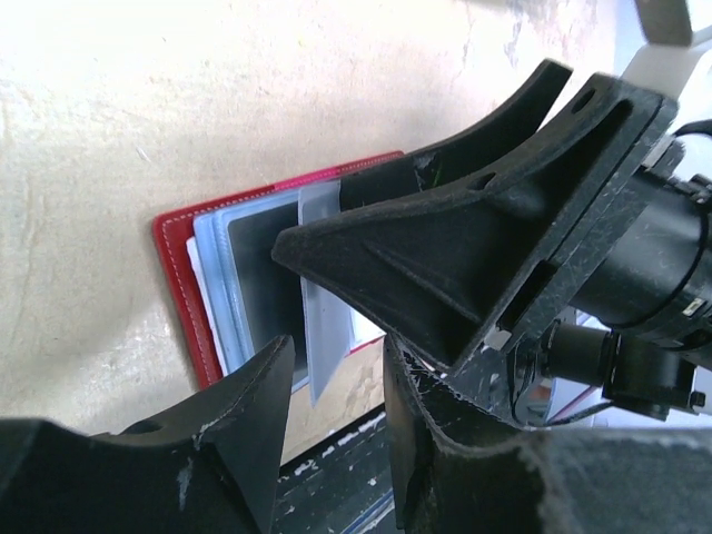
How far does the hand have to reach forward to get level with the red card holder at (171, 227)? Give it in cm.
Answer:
In the pointing direction, the distance still to close between the jaws and the red card holder at (171, 227) is 4 centimetres.
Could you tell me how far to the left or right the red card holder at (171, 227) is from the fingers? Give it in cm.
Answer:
The lateral move that lines the hand up with the red card holder at (171, 227) is 6 centimetres to the left.
